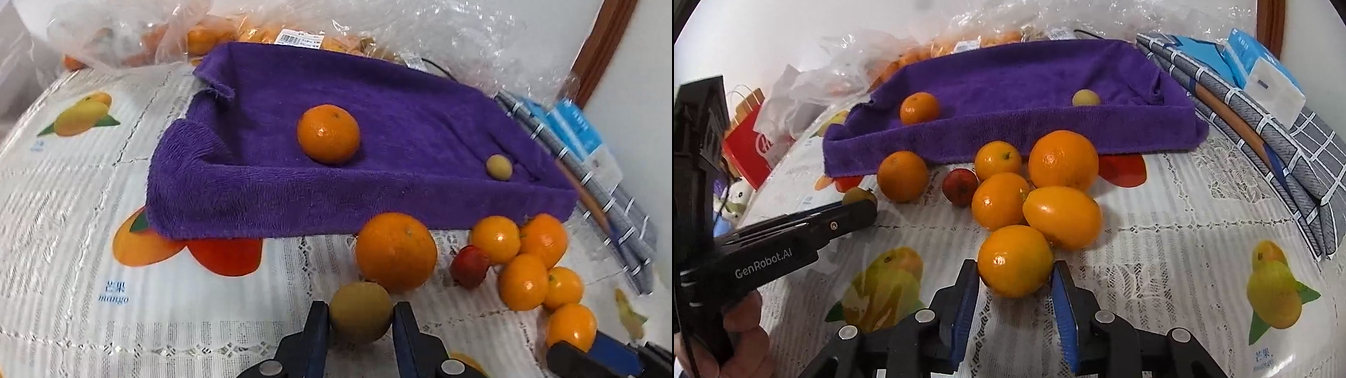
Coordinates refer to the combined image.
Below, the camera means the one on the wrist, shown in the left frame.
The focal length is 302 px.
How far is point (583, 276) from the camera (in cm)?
22.0
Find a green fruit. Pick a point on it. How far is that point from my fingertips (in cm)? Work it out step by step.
Where the fingertips would meet: pixel (359, 312), depth ≈ 13.1 cm
Green fruit: pixel (360, 318), depth ≈ 10.8 cm
Forward = object depth - fingertip depth = 10.8 - 13.1 = -2.3 cm
Right of the fingertips ≈ 0.1 cm
Down from the fingertips ≈ -0.4 cm
Distance = √(forward² + right² + down²) = √((-2.3)² + 0.1² + (-0.4)²) = 2.3 cm
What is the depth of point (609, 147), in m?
0.507
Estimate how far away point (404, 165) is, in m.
0.223
